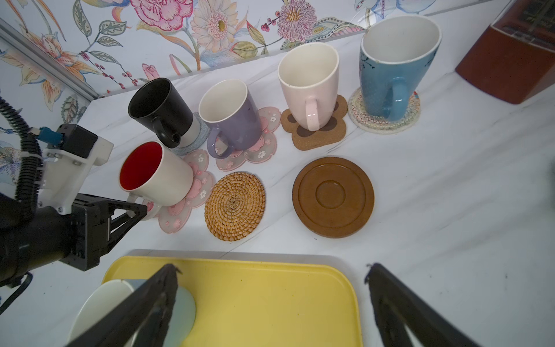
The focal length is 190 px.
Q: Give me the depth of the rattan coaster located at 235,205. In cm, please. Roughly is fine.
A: Roughly 32 cm
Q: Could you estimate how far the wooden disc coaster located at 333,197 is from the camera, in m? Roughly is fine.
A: Roughly 0.27 m
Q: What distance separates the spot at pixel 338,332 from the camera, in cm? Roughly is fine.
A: Roughly 21 cm
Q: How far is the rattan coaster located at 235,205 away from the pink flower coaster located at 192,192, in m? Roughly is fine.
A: Roughly 0.10 m
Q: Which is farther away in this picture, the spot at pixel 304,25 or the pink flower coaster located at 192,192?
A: The spot at pixel 304,25
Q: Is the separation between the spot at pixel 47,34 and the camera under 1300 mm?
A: Yes
